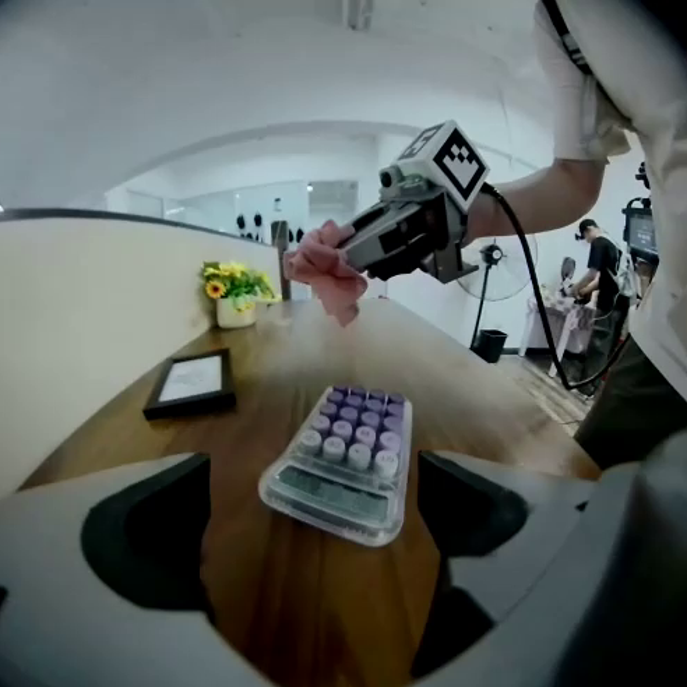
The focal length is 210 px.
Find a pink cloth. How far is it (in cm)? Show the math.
Pixel: (319, 266)
Edge pixels: (304, 238), (363, 291)
Apparent size = sqrt((363 - 304)^2 + (291 - 238)^2) = 79 px
True size ≈ 7.4 cm
Depth = focal length * true size / apparent size = 210 * 7.4 / 79 = 19.7 cm
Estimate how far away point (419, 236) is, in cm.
17.5
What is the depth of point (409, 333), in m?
0.496
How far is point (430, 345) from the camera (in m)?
0.421
